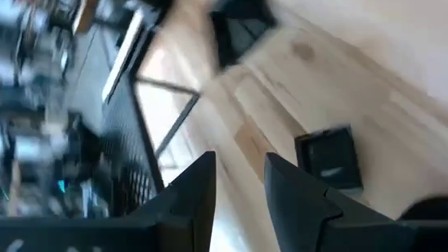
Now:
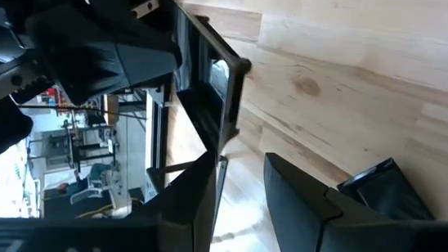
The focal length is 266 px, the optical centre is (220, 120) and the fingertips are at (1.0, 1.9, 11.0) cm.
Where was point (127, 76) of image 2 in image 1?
out of view
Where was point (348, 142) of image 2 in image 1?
[317, 106]
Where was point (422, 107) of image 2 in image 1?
[389, 93]
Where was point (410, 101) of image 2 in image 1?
[382, 85]
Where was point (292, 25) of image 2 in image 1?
out of view
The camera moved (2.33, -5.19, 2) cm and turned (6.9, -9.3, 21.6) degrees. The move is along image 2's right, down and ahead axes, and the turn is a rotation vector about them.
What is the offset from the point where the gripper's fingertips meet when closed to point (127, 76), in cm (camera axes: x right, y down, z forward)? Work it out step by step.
Same point in image 1: out of view, so can't triangulate
Depth ≈ 16.6 cm
Right of the camera = (x - centre x) * depth / focal length = (127 - 220) * 16.6 / 266 = -5.8 cm
Down from the camera = (y - centre y) * depth / focal length = (76 - 120) * 16.6 / 266 = -2.7 cm
From the fingertips = (right, down, depth) - fingertips = (-5.8, -2.7, 16.6) - (1.0, 1.9, 11.0) = (-6.8, -4.6, 5.6) cm
Between the fingers? no
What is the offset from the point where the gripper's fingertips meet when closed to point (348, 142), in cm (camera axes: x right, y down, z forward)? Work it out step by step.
Same point in image 1: (317, 106)
Lens distortion: small
With the camera's turn undone = (317, 106) rotated by (-6.9, 9.3, -21.6) degrees = (360, 92)
Parallax in y = 92 - 142 = -50 px
Pixels from centre = 92 - 120 = -28 px
Depth = (focal length * move down - pixels from centre * move ahead) / parallax = (266 * (-5.19) - (-28) * 2) / (-50) = (-1380.54 - (-56)) / (-50) = -1324.54 / (-50) = 26.5 cm
Right of the camera ≈ 12.9 cm
Down from the camera ≈ 2.2 cm
From the fingertips = (right, down, depth) - fingertips = (12.9, 2.2, 26.5) - (1.0, 1.9, 11.0) = (11.9, 0.3, 15.5) cm
Between the fingers? no
